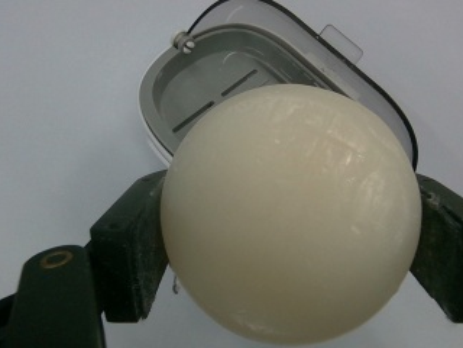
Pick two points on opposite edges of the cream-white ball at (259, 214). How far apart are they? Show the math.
Actual size ≈ 6.5 cm
Edges: (161, 214), (420, 214)
Apparent size = 420 - 161 = 259 px
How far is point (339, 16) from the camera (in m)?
0.207
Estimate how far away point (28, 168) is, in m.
0.193
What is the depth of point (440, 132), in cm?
18.8
